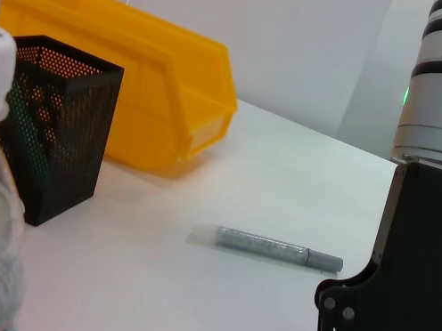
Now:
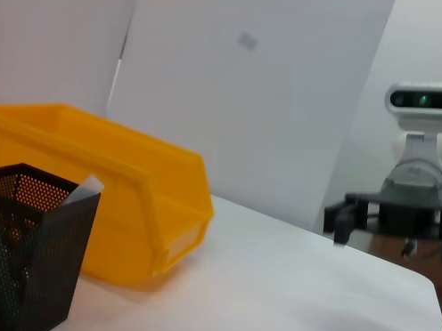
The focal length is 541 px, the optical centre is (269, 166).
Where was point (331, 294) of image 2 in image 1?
[352, 194]
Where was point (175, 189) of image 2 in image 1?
[198, 81]
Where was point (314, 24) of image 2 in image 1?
out of view
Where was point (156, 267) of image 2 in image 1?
[180, 152]
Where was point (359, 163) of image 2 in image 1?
[382, 81]
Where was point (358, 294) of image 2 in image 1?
[380, 196]
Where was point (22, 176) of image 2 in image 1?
[44, 49]
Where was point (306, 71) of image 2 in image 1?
out of view
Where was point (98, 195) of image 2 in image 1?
[121, 70]
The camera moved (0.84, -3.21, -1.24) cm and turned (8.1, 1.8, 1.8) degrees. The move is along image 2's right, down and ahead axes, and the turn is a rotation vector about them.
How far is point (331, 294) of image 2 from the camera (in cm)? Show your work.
Same point in image 1: (352, 194)
Lens distortion: small
With the camera's turn undone = (352, 194) rotated by (-8.1, -1.8, -1.8) degrees = (338, 269)
Disparity in y = 269 - 294 = -25 px
Pixels from centre = 269 - 166 = 103 px
Depth = (focal length * move down - pixels from centre * move ahead) / disparity = (541 * (-3.21) - 103 * (-1.24)) / (-25) = (-1736.61 - (-127.72)) / (-25) = -1608.89 / (-25) = 64.4 cm
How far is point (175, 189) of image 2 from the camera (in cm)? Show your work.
Same point in image 1: (198, 81)
Lens distortion: small
With the camera's turn undone = (198, 81) rotated by (-8.1, -1.8, -1.8) degrees = (180, 160)
Disparity in y = 160 - 189 = -29 px
Pixels from centre = 160 - 166 = -6 px
Depth = (focal length * move down - pixels from centre * move ahead) / disparity = (541 * (-3.21) - (-6) * (-1.24)) / (-29) = (-1736.61 - 7.44) / (-29) = -1744.05 / (-29) = 60.1 cm
